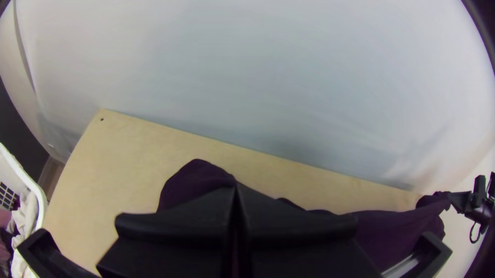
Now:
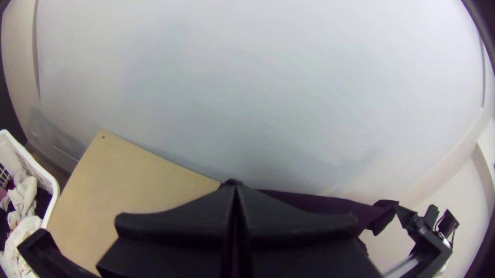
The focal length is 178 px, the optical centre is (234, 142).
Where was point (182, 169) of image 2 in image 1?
[233, 147]
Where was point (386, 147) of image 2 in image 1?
out of view
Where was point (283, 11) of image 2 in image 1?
out of view
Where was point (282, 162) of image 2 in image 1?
[386, 116]
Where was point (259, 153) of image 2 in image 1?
[358, 101]
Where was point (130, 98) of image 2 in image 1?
[124, 36]
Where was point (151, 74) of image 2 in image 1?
out of view
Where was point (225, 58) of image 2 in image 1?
out of view
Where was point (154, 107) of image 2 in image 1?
[166, 38]
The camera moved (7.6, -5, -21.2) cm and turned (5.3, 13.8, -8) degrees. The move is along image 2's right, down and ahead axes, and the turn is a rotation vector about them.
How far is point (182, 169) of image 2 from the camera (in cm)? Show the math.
Match in image 1: (233, 147)
Lens distortion: small
Without the rotation = (233, 147) rotated by (-5.3, -13.8, 8) degrees = (187, 161)
Parallax in y = 161 - 169 = -8 px, too small to triangulate
Depth ~ 51.0 cm
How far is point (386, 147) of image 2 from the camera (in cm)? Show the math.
Match in image 1: out of view, so can't triangulate
Depth ~ 43.8 cm
